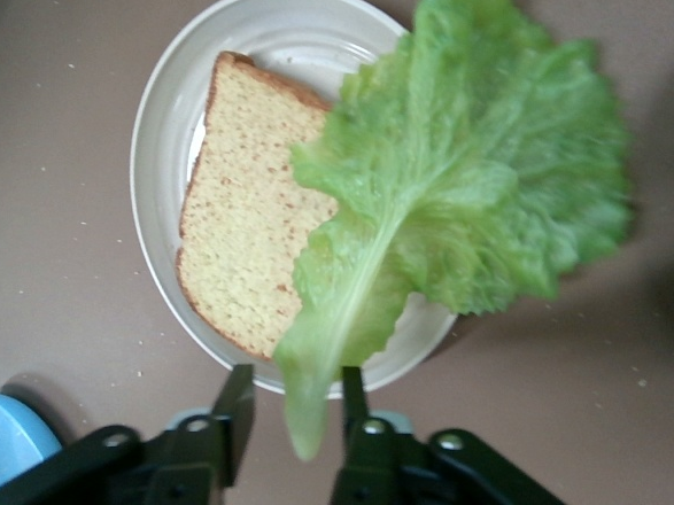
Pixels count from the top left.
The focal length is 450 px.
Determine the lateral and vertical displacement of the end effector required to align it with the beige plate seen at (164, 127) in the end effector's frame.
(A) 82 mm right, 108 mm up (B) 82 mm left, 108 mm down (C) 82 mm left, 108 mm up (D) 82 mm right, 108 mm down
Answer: (C) 82 mm left, 108 mm up
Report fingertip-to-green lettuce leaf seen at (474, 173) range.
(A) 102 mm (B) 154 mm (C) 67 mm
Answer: (A) 102 mm
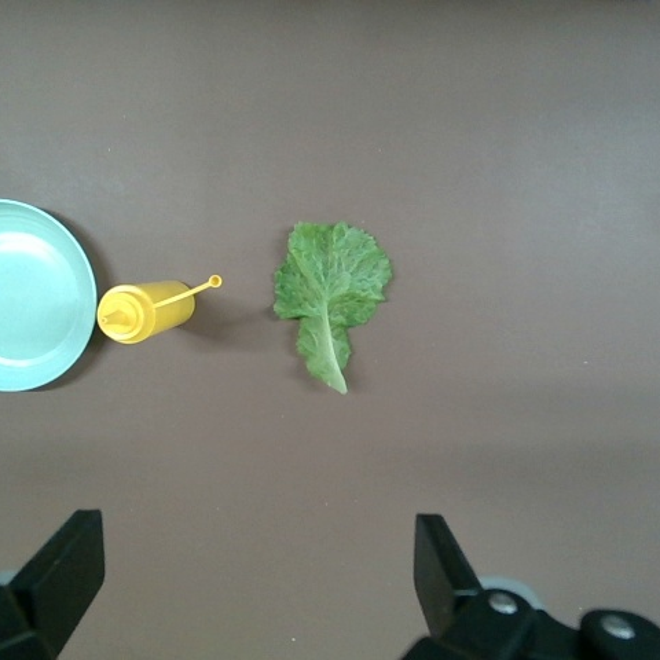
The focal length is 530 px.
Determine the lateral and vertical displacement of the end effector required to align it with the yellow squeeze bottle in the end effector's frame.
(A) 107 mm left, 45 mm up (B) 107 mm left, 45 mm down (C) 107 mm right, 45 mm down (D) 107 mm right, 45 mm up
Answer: (A) 107 mm left, 45 mm up
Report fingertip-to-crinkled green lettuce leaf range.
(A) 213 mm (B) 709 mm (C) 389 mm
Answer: (C) 389 mm
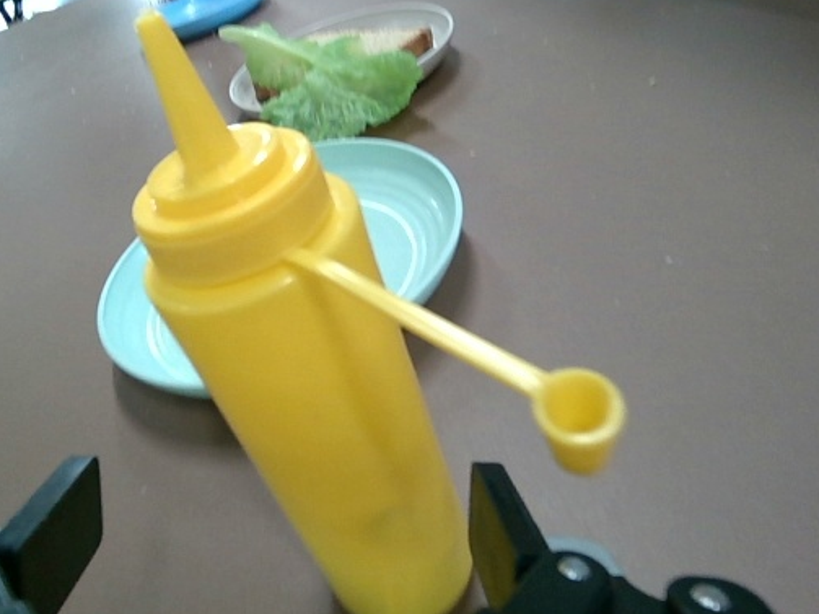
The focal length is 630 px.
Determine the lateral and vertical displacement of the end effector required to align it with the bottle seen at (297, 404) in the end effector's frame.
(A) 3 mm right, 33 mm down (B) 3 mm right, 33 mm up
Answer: (B) 3 mm right, 33 mm up
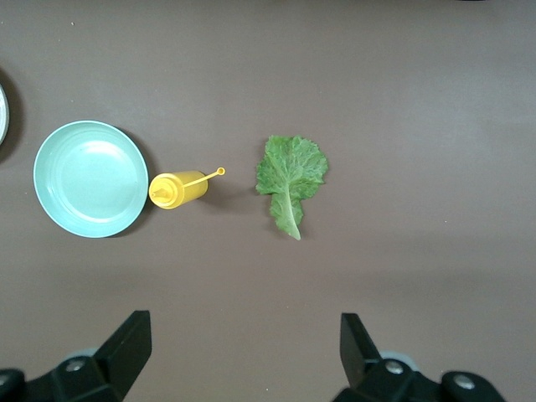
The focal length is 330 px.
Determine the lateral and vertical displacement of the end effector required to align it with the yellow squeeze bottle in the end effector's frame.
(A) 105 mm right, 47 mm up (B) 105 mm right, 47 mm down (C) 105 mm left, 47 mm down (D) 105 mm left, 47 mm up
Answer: (D) 105 mm left, 47 mm up
